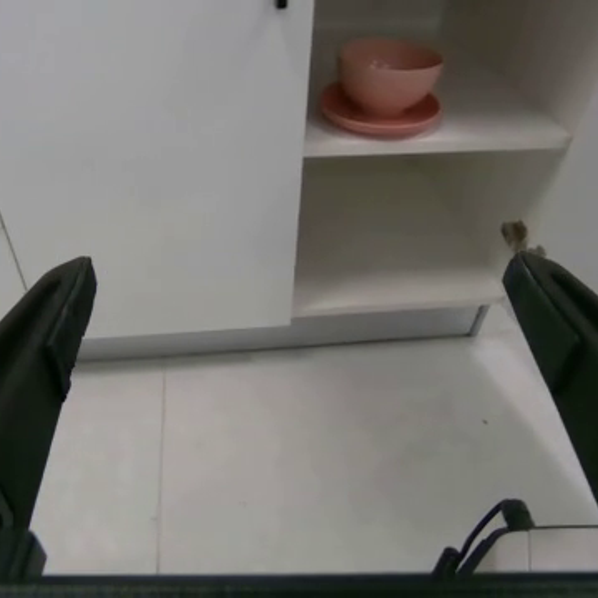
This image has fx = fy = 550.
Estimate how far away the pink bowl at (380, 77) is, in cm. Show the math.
Real size ≈ 12.7 cm
Edges: (339, 77), (437, 77)
Size in pixels = 437 - 339 = 98 px
Depth = focal length * real size / size in pixels = 550 * 12.7 / 98 = 71.3 cm
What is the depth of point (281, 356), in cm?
95.7
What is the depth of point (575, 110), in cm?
71.9
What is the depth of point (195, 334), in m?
0.917
